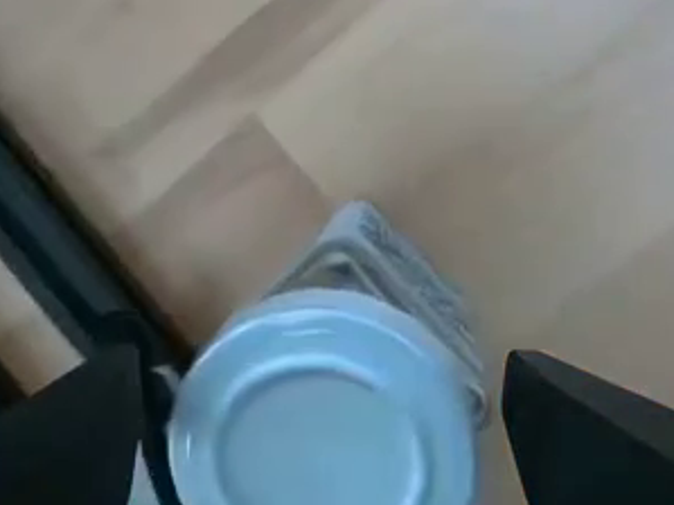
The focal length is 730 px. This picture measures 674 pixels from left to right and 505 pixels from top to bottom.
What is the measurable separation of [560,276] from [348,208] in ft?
0.195

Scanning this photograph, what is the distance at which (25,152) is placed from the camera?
20.9cm

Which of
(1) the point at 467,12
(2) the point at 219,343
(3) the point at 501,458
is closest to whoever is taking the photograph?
(2) the point at 219,343

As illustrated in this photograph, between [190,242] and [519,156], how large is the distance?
0.094 m

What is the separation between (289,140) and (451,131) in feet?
0.143

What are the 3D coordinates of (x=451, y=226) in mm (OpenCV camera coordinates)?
(30, -7, 204)

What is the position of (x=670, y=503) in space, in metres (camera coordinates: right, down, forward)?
(0.032, 0.024, 0.074)

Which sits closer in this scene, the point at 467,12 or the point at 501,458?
the point at 467,12

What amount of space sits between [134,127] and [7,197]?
4.1cm

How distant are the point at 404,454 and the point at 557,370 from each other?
0.076ft

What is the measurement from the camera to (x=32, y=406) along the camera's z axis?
79mm

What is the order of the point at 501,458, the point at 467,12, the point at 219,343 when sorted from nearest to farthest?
the point at 219,343, the point at 467,12, the point at 501,458

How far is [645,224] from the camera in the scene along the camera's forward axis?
201mm

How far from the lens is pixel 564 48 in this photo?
19.4cm

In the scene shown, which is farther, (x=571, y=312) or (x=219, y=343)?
(x=571, y=312)

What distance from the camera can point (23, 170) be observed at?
199mm

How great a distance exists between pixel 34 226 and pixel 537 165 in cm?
13.8

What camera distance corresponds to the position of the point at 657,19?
0.628 feet

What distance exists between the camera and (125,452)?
9.3cm

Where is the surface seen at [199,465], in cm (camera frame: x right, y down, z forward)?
(-2.0, 3.1, 10.5)

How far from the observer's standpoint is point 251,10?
0.198 metres

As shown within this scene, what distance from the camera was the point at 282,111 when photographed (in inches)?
7.96

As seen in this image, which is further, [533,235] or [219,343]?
[533,235]
